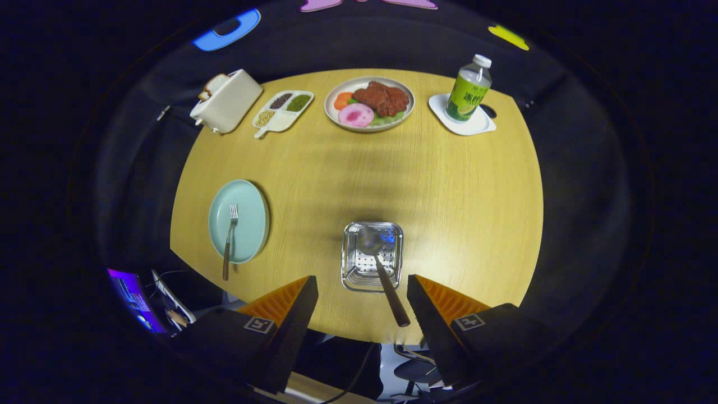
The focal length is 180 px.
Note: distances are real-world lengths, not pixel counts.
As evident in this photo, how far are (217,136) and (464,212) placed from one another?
76.6cm

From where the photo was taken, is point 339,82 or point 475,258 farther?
point 339,82

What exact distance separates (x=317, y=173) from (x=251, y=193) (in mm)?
163

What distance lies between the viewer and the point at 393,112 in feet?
1.029

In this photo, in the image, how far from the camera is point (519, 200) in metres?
0.278

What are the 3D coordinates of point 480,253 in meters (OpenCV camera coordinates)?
(0.213, 0.092, 0.277)

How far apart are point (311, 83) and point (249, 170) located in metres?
0.359

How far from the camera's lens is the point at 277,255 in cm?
33.4

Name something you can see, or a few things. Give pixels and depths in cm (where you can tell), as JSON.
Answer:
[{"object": "pale green plate", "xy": [249, 211], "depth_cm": 35.2}, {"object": "green bottle", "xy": [469, 89], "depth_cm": 20.4}, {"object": "metal cutlery holder", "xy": [351, 264]}, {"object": "toaster", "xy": [228, 101]}, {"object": "fork", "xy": [229, 239], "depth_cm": 34.5}, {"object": "lit screen", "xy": [132, 298]}]

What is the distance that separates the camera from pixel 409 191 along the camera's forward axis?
317 mm

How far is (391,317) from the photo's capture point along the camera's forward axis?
0.283m

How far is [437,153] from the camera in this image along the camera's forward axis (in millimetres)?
322

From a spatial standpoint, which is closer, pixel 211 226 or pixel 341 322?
pixel 341 322

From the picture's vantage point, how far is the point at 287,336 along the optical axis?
0.064m

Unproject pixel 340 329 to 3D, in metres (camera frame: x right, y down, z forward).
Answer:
(-0.046, 0.274, 0.290)

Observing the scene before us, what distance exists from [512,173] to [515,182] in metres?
0.025

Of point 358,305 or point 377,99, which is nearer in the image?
point 358,305

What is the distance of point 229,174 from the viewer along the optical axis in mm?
390
